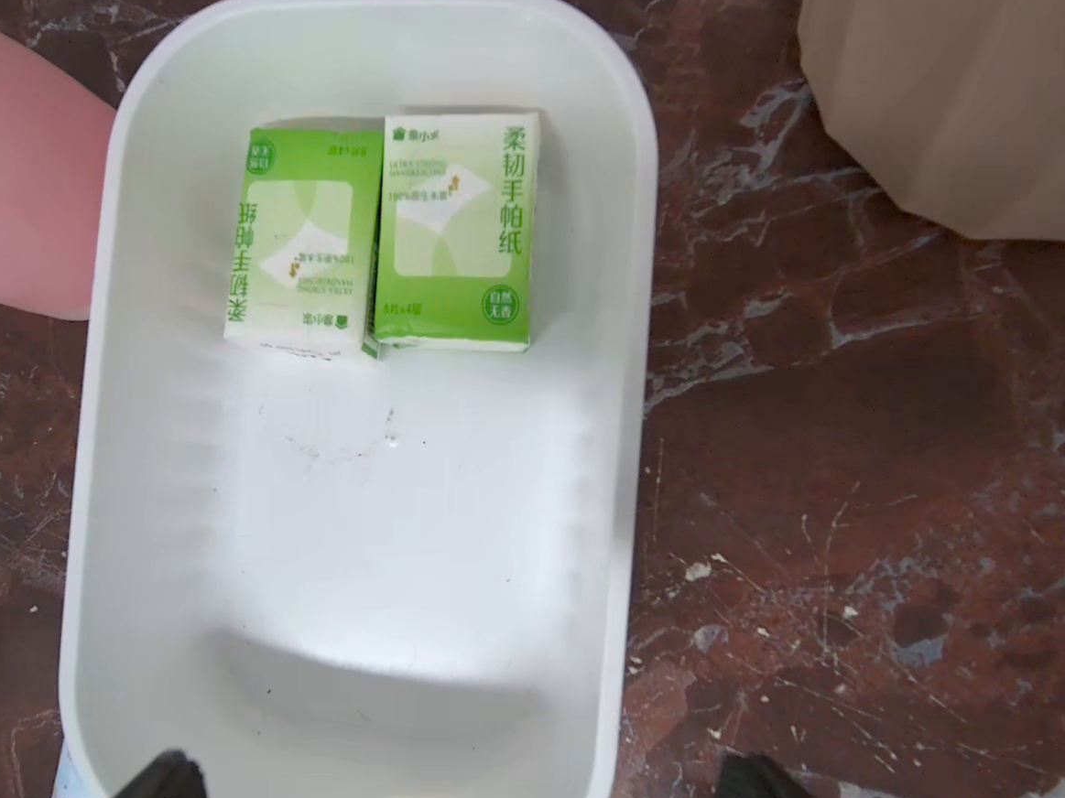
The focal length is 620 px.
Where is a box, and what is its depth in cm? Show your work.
Location: (457, 182)
Endpoints: (381, 225), (533, 232)
Apparent size = sqrt((533 - 381)^2 + (232 - 225)^2) = 152 px
Real size ≈ 5.2 cm
Depth = focal length * real size / apparent size = 620 * 5.2 / 152 = 21.2 cm
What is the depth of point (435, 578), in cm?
23.4
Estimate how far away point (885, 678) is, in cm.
21.5
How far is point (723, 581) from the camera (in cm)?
22.3
